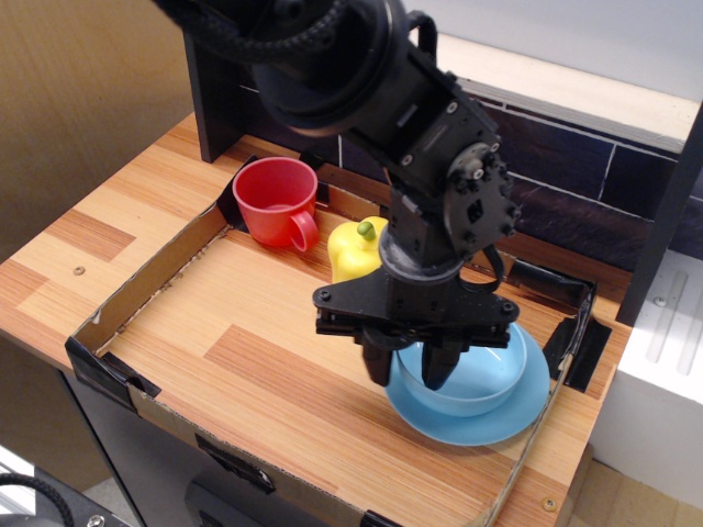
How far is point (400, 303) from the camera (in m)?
0.317
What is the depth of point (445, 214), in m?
0.266
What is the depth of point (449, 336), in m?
0.340
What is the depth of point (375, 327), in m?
0.343
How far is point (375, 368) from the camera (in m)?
0.361
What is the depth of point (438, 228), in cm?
26.7
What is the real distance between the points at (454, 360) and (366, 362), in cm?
4.6
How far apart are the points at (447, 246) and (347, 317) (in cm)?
8.9
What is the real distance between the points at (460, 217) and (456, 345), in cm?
10.3
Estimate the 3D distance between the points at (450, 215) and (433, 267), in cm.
4.1
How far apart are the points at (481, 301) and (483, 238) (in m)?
0.065
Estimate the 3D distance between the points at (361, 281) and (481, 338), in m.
0.069
